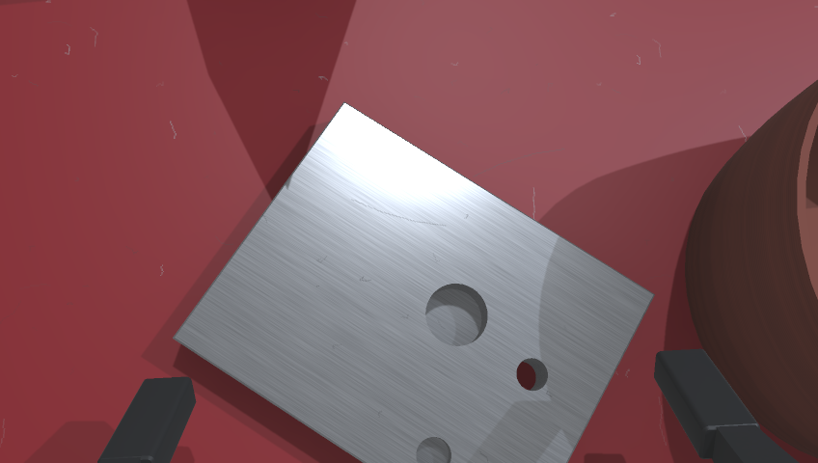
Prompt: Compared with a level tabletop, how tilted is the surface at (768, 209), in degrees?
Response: 89 deg

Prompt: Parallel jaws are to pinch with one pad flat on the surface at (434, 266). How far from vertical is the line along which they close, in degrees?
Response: 0 deg

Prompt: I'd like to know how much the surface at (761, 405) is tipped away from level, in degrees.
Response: 82 deg

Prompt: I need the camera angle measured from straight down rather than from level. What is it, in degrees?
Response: 16 deg

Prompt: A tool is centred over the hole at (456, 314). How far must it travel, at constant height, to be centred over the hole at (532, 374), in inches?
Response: 1 inch

